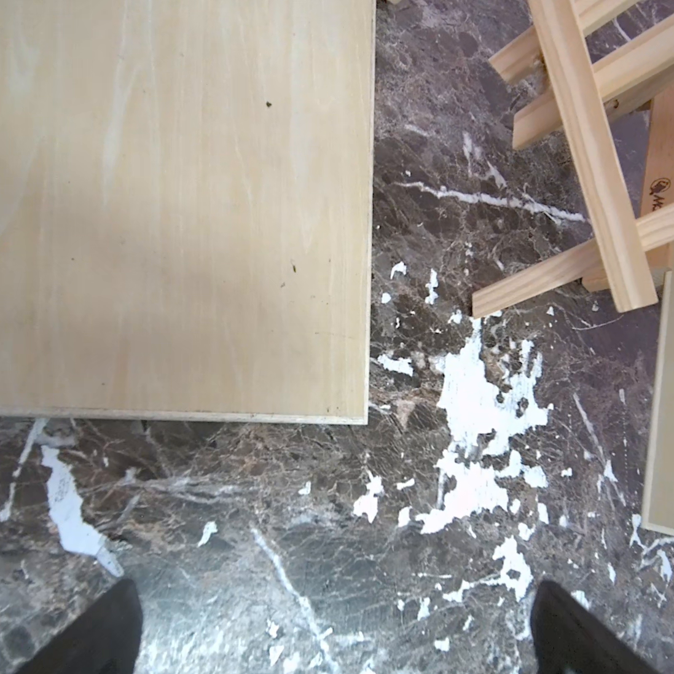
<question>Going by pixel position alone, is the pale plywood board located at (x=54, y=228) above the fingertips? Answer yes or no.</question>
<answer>Yes.</answer>
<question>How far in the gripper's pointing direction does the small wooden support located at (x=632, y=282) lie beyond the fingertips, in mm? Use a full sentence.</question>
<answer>To be level with the small wooden support located at (x=632, y=282), the gripper must still advance 114 mm.</answer>
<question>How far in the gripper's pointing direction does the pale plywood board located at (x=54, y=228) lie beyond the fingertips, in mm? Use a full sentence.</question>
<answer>To be level with the pale plywood board located at (x=54, y=228), the gripper must still advance 98 mm.</answer>
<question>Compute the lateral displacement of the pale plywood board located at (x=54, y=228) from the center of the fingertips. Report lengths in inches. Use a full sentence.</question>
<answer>To line the gripper up with the pale plywood board located at (x=54, y=228), it needs to move 4.1 in left.</answer>
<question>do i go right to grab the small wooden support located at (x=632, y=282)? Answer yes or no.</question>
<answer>Yes</answer>
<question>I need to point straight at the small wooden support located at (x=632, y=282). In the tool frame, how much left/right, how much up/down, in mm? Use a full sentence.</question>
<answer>The sideways and vertical offset from the gripper's axis to the small wooden support located at (x=632, y=282) is 130 mm right and 38 mm up.</answer>
